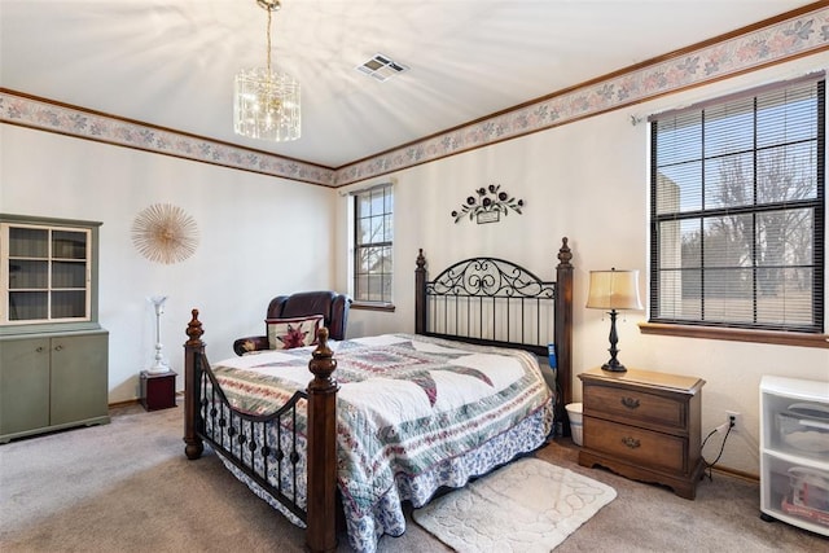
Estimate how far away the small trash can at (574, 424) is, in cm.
302.9
